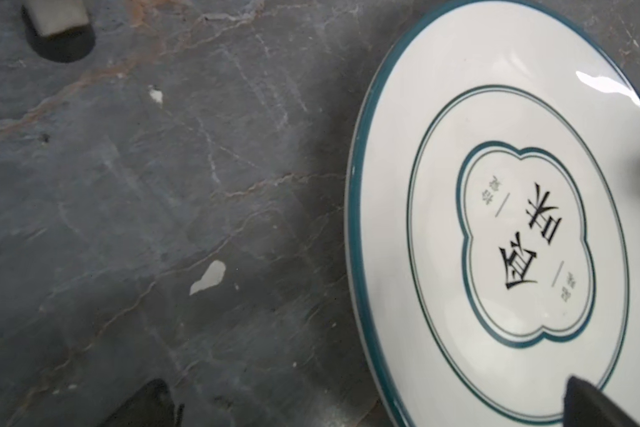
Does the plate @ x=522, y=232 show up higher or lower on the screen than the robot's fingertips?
Higher
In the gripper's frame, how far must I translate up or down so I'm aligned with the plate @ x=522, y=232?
Down by 0.022 meters
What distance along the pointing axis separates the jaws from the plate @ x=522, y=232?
0.088 meters
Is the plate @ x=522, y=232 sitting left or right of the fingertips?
Right
